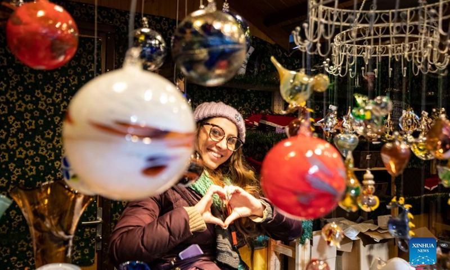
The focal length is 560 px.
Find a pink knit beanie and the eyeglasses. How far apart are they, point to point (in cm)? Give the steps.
Pink knit beanie: pixel (220, 112), depth ≈ 158.5 cm
Eyeglasses: pixel (221, 135), depth ≈ 154.8 cm
Offset in the image plane ≈ 6.4 cm
Depth offset = 158.5 - 154.8 = 3.7 cm
Total distance = √(offset in the image plane² + depth offset²) = √(6.4² + 3.7²) = 7.4 cm
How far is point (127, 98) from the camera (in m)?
0.71
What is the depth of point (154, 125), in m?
0.71
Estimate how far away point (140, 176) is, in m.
0.72
